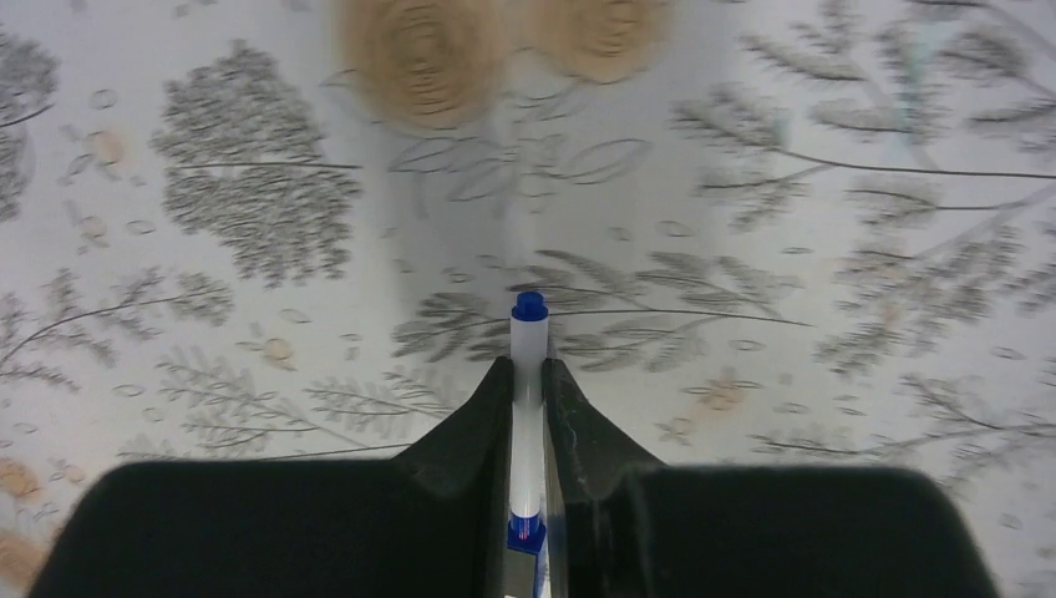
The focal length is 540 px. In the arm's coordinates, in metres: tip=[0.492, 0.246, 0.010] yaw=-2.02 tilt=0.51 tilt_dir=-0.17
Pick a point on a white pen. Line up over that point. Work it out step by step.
White pen: at (528, 336)
Spot straight below the gripper: (532, 364)
Error right in the picture: about 0.002 m
Error up in the picture: about 0.014 m
Picture right, in the arm's axes = (cos(yaw), sin(yaw)) = (cos(-2.02), sin(-2.02)) = (-0.434, -0.901)
Picture up, in the arm's axes = (-sin(yaw), cos(yaw)) = (0.901, -0.434)
Move = error right * picture right + error up * picture up = 0.002 * (-0.434, -0.901) + 0.014 * (0.901, -0.434) = (0.012, -0.008) m
Target = tip + move = (0.492, 0.246) + (0.012, -0.008) = (0.504, 0.238) m
Length of the move = sqrt(0.012^2 + (-0.008)^2) = 0.014 m
Already lined up (within 0.02 m)? 0.014 < 0.02, so yes
